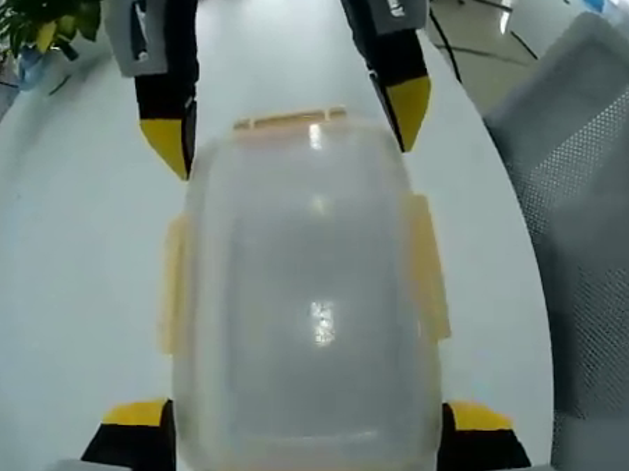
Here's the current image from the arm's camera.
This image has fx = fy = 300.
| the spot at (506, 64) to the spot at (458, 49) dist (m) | 0.388 |
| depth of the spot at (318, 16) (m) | 0.355 |
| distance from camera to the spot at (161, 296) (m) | 0.194 |
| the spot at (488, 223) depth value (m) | 0.197 |
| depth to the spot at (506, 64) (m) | 1.533 |
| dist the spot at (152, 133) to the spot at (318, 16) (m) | 0.382 |
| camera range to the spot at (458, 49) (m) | 1.597 |
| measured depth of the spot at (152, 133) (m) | 0.114 |
